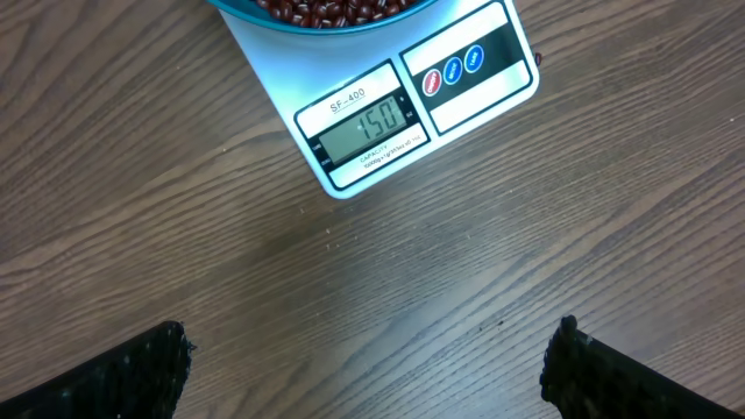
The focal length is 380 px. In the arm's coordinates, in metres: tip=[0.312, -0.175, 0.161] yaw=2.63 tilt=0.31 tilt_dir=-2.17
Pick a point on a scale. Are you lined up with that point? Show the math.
Scale: pixel (396, 116)
Spot straight below the gripper: (366, 223)
Error right in the image ≈ 0.018 m
Error up in the image ≈ 0.071 m
Image right, in the arm's axes = (cos(yaw), sin(yaw)) = (cos(2.63), sin(2.63)) = (-0.872, 0.490)
Image up, in the arm's axes = (-sin(yaw), cos(yaw)) = (-0.490, -0.872)
Move = error right * image right + error up * image up = 0.018 * (-0.872, 0.490) + 0.071 * (-0.490, -0.872) = (-0.050, -0.053) m
New position = tip + move = (0.312, -0.175) + (-0.050, -0.053) = (0.262, -0.228) m
Length of the move = sqrt((-0.050)^2 + (-0.053)^2) = 0.073 m
Lined up (within 0.02 m)? 0.073 >= 0.02, so no
